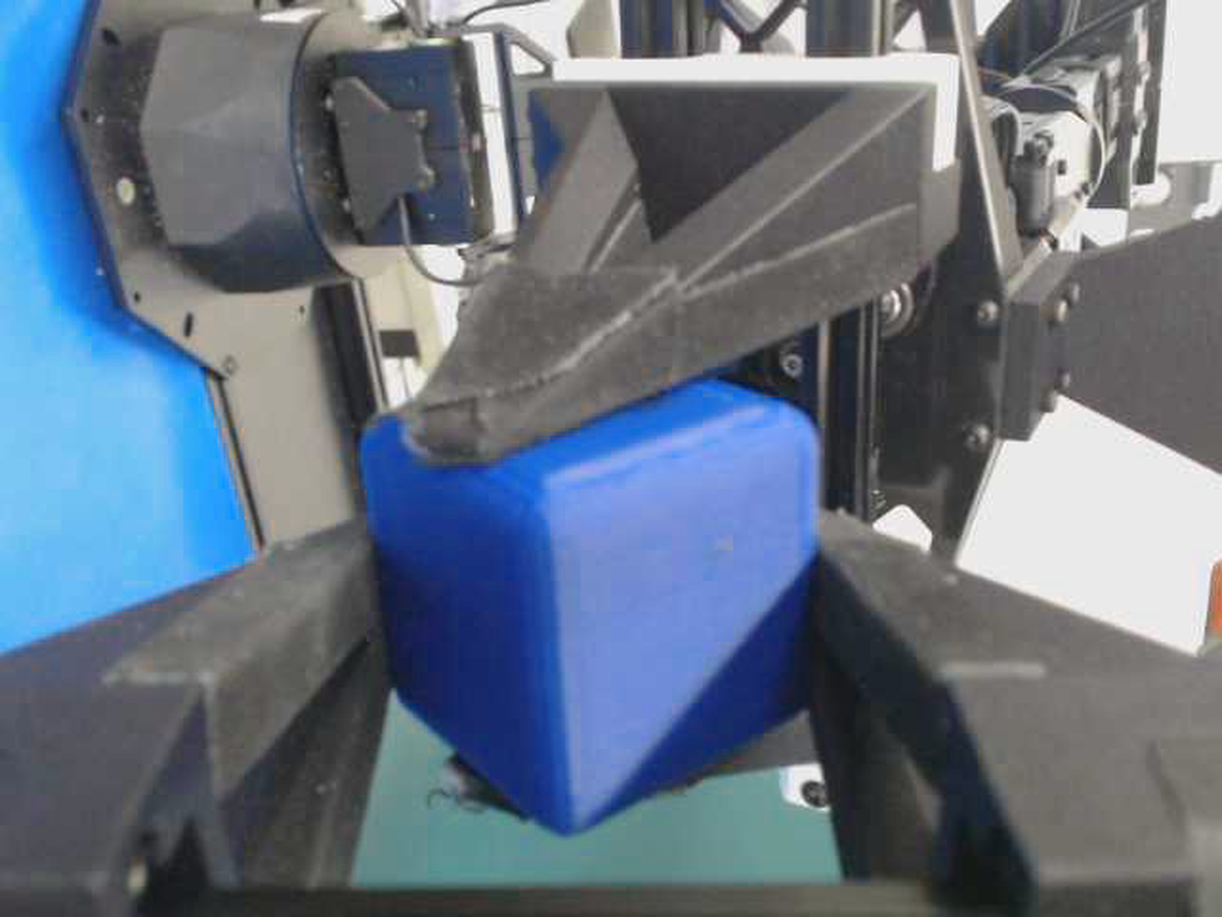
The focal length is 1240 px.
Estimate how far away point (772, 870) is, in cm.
68.0
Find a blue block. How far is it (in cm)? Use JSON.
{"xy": [596, 593], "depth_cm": 11.1}
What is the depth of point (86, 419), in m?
0.534
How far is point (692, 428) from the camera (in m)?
0.118
